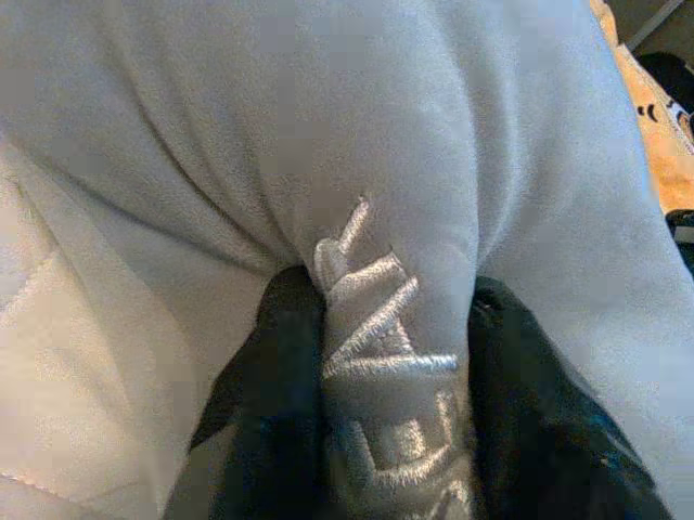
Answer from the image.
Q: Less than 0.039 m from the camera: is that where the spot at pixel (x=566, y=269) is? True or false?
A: False
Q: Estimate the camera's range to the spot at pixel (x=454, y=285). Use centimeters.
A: About 6.8 cm
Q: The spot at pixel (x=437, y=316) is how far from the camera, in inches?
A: About 2.6 in
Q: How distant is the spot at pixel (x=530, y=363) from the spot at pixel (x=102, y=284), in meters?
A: About 0.098 m
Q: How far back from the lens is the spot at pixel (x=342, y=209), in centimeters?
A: About 7.4 cm
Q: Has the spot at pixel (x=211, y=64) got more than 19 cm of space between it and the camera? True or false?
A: False
